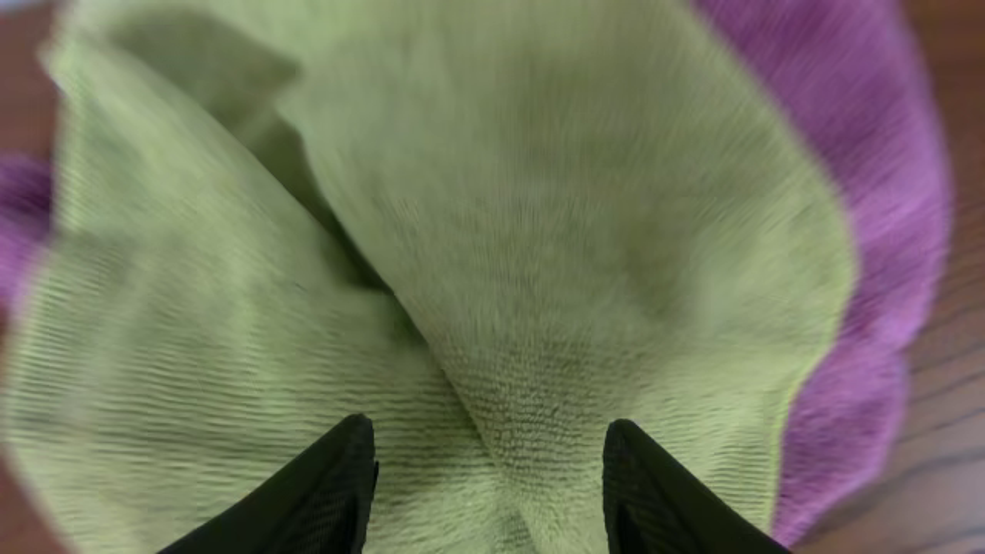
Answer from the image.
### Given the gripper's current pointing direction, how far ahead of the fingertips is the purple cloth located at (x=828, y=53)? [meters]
0.106 m

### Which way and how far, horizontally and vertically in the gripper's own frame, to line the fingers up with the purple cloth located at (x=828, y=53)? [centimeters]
11.1 cm right and 7.0 cm up

